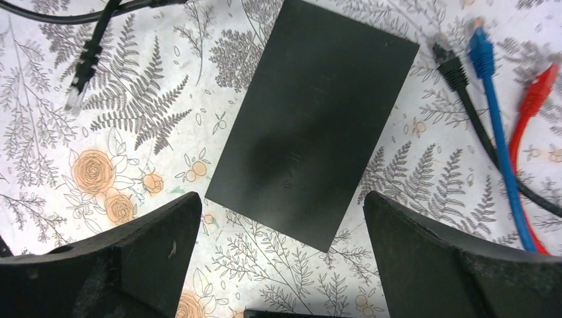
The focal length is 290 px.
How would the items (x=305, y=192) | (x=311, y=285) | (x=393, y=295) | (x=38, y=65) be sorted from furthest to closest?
(x=38, y=65), (x=311, y=285), (x=305, y=192), (x=393, y=295)

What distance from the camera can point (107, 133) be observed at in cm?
24.9

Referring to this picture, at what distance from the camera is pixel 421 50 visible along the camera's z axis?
0.707 feet

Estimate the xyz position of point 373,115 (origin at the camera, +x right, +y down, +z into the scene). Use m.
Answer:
(0.062, -0.032, 0.197)

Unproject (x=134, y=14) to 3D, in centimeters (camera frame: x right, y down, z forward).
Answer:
(-12.6, -12.5, 24.1)

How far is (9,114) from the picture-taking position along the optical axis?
0.850ft

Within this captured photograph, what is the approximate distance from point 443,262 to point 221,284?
20.7cm

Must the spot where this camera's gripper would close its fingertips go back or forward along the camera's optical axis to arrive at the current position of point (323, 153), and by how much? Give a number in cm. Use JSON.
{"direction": "forward", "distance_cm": 5.3}

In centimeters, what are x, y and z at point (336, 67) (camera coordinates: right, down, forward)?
(3.6, -6.6, 19.8)

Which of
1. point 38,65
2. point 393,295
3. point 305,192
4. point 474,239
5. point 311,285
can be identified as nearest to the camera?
point 474,239

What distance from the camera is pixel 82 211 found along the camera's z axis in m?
0.255

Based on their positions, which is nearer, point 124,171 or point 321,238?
point 321,238

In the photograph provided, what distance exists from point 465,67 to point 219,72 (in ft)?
0.624

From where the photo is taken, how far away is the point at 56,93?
0.829ft

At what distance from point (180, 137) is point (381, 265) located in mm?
186

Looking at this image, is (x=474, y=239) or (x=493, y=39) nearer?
(x=474, y=239)

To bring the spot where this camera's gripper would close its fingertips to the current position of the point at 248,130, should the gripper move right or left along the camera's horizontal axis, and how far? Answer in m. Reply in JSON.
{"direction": "left", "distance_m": 0.024}

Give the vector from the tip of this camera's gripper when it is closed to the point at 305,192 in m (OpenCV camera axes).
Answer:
(0.016, 0.003, 0.056)

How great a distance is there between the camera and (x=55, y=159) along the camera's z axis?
0.256m

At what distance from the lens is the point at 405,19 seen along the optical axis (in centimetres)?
21.6

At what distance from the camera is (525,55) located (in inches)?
8.16

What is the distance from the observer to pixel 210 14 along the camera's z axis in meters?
0.233

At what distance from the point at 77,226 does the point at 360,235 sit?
249mm

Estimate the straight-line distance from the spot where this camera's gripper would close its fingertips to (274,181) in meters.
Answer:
0.058

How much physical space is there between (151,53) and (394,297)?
0.815 feet

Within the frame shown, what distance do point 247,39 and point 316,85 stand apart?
7.6 centimetres
